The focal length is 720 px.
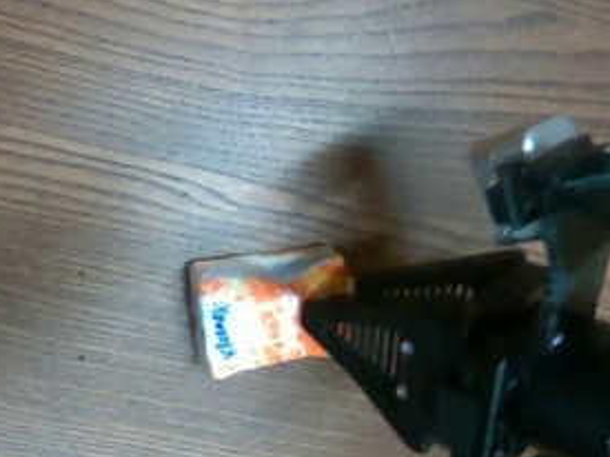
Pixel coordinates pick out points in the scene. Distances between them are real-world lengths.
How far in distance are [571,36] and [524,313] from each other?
19.1 cm

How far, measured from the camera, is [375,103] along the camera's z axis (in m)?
0.380

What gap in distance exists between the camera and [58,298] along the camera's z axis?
34.1cm

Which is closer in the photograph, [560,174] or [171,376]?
[560,174]

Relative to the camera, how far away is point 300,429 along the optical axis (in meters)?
0.387

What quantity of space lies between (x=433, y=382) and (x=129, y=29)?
0.689 ft

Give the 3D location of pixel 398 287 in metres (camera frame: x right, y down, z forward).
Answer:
(0.041, 0.027, 0.339)

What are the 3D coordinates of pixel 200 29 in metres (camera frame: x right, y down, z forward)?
(-0.051, -0.097, 0.349)

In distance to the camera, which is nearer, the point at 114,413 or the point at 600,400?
the point at 600,400

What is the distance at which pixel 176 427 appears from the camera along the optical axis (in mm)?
366

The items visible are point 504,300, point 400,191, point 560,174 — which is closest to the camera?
point 560,174

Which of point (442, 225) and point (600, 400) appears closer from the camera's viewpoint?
point (600, 400)

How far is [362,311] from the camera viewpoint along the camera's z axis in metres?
0.310

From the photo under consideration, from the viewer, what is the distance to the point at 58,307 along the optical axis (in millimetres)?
341

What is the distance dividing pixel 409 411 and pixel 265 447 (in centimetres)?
11.6

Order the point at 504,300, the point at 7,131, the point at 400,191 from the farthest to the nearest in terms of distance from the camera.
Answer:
the point at 400,191
the point at 7,131
the point at 504,300

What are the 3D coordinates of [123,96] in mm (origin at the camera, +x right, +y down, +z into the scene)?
(-88, -64, 341)

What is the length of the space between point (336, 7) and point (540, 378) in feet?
0.662

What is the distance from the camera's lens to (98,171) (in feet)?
1.118

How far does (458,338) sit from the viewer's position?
27.1 centimetres

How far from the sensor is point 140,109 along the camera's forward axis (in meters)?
0.344

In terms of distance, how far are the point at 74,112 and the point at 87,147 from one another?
0.059 ft

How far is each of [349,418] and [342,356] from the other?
82 mm
